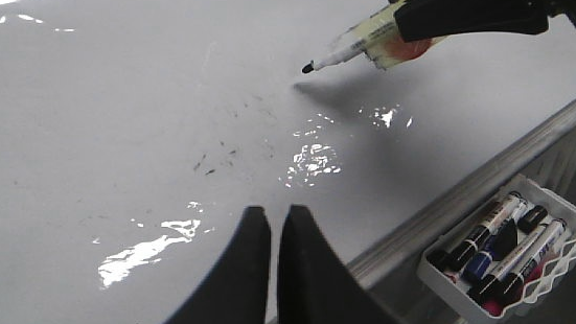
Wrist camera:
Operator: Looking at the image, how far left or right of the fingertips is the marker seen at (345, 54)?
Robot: right: 4.2 cm
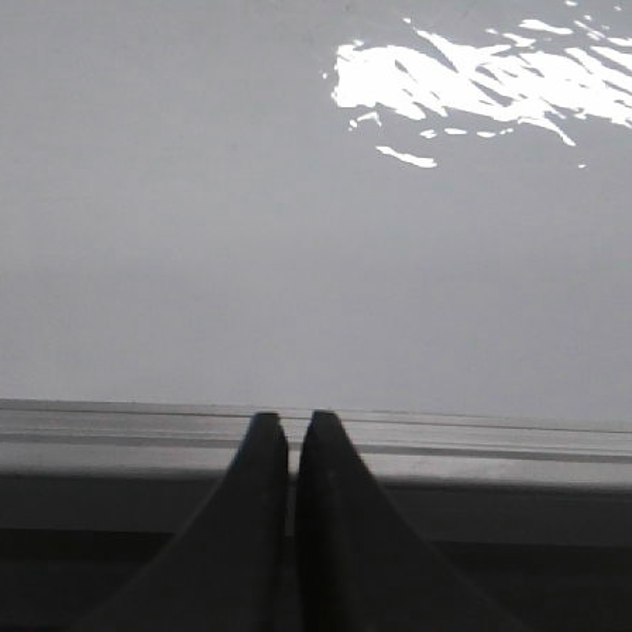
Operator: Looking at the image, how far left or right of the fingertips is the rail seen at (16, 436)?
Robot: left: 6.9 cm
